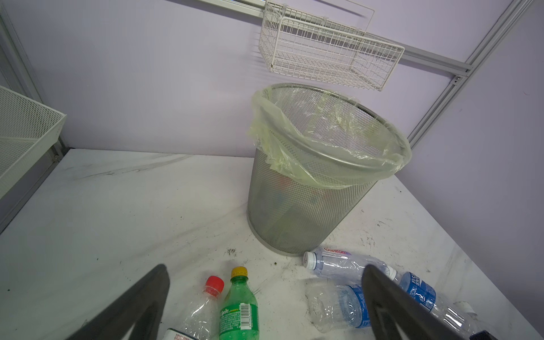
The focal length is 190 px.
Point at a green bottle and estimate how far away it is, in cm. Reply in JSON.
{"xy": [238, 316], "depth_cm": 28.7}
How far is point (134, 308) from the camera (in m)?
0.070
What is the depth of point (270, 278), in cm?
39.6
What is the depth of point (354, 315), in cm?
36.6
